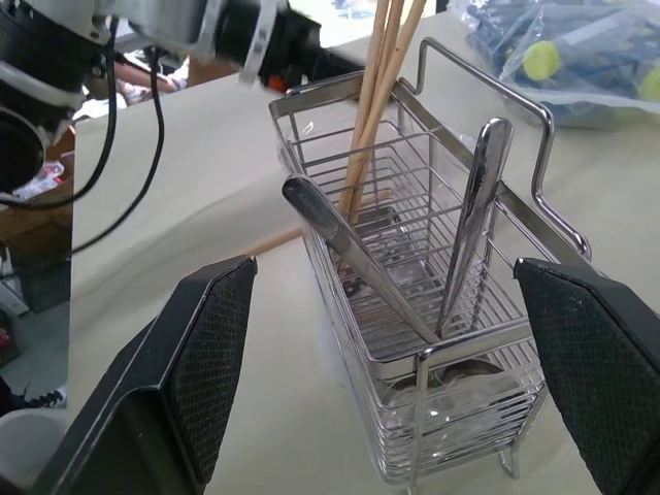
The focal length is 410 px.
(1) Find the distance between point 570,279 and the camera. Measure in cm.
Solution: 7.8 centimetres
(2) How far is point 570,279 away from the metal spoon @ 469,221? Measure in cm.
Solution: 9.3 centimetres
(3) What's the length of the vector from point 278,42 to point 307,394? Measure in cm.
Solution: 23.4 centimetres
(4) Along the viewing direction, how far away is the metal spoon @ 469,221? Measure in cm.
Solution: 16.9 centimetres
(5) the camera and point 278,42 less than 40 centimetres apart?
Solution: Yes
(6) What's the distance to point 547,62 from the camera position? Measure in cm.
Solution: 38.7 centimetres
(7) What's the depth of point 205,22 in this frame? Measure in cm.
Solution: 26.0 centimetres
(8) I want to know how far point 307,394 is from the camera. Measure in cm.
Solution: 25.8 centimetres
